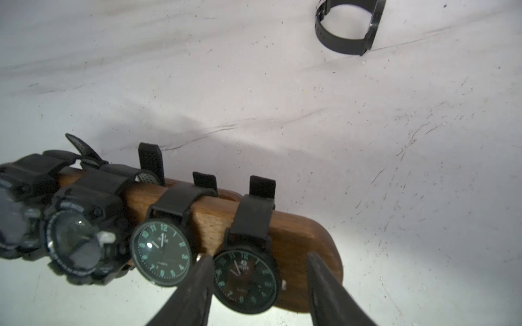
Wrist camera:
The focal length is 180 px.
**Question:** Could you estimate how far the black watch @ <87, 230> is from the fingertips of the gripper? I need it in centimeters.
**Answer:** 9.8 centimeters

